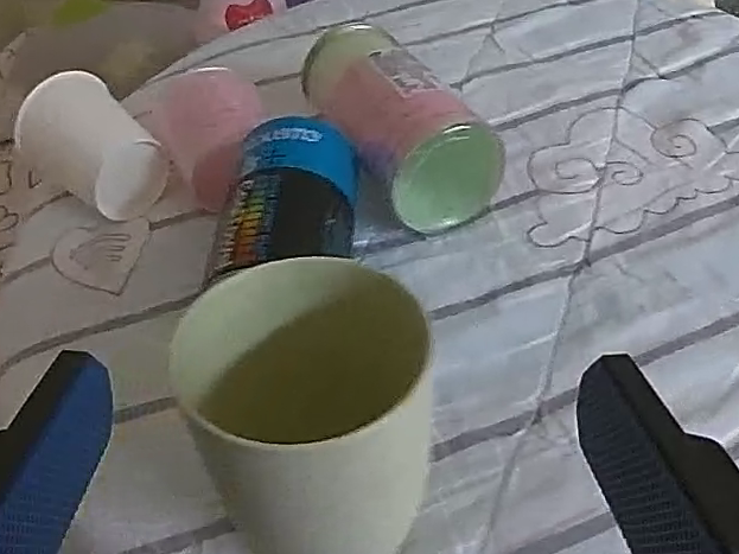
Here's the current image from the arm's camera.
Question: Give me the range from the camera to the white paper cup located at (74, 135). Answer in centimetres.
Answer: 40.9 centimetres

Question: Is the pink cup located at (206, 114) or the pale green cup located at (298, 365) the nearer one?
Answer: The pale green cup

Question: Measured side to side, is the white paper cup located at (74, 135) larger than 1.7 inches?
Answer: Yes

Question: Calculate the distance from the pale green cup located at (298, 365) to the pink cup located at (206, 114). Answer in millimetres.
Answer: 195 millimetres

